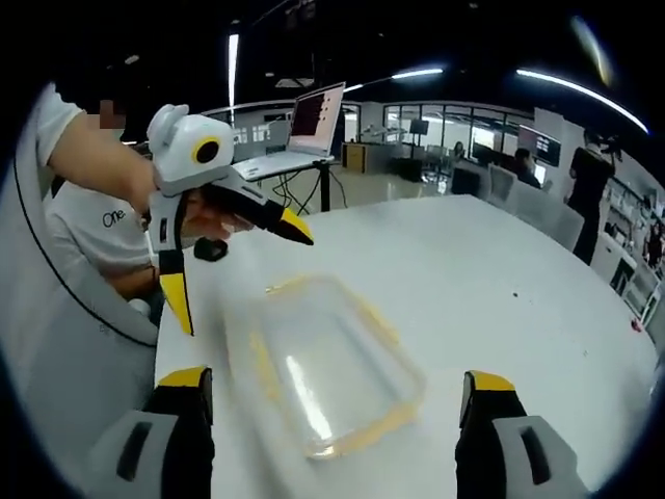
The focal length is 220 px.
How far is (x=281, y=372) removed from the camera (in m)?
0.22

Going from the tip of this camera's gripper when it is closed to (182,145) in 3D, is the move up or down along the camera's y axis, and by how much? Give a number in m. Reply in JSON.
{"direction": "up", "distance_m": 0.155}

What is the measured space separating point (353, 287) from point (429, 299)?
12.3 centimetres

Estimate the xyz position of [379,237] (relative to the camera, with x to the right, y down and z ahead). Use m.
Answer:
(0.106, -0.065, 0.488)

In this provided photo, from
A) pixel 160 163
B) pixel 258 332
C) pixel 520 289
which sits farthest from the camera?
pixel 520 289

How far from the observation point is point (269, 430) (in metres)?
0.16

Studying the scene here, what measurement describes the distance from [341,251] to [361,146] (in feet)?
14.62

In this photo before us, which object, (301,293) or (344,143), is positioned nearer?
(301,293)

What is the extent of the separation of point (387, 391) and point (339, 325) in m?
0.11

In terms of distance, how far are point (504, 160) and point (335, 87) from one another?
170.57 inches

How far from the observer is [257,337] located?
26.2 cm

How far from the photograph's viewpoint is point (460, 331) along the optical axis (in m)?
0.26

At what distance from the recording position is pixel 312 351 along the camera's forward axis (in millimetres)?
247

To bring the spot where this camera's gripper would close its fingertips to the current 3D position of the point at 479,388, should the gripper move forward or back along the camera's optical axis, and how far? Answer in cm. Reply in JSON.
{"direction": "back", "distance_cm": 5.5}

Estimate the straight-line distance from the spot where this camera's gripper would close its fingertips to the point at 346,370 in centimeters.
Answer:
11.6

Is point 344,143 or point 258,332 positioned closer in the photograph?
point 258,332

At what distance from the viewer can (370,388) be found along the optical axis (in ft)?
0.68

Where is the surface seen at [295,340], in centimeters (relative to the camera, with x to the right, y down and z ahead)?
(-4.7, 9.3, 26.1)

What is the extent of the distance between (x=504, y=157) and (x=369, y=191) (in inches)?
114.54

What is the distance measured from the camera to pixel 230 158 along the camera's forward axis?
0.17 meters

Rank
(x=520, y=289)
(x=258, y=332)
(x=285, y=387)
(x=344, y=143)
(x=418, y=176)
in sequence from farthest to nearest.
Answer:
1. (x=344, y=143)
2. (x=418, y=176)
3. (x=520, y=289)
4. (x=258, y=332)
5. (x=285, y=387)

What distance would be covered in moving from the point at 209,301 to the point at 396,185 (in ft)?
13.31

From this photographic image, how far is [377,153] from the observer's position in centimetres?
418.8

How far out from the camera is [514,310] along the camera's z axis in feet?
0.92

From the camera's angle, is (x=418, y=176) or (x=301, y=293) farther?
(x=418, y=176)

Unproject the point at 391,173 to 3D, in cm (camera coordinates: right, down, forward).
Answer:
(131.4, -211.0, 454.3)

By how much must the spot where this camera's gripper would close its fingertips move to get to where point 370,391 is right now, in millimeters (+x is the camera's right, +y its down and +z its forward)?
(28, 77, 75)
